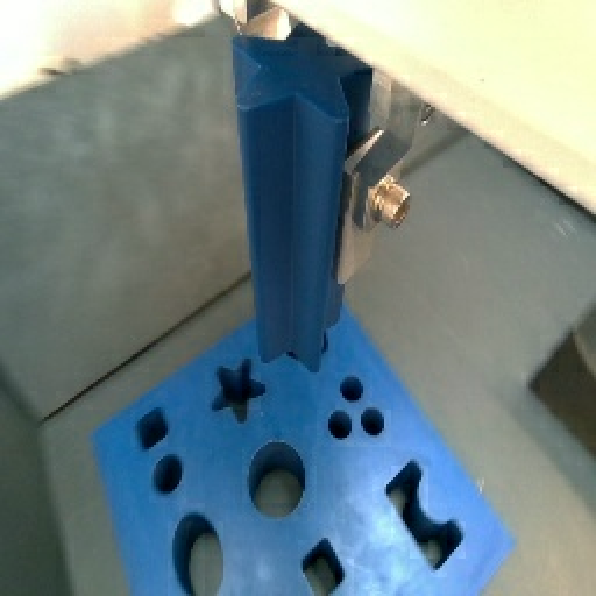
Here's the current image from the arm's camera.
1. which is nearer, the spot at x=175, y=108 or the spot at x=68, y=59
The spot at x=175, y=108
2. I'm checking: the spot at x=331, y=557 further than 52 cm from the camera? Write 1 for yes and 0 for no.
0
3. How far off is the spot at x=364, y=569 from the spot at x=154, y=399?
Approximately 18.9 cm
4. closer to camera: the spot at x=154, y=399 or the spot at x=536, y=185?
The spot at x=154, y=399
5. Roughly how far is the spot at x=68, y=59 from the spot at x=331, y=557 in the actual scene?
Approximately 78.8 cm
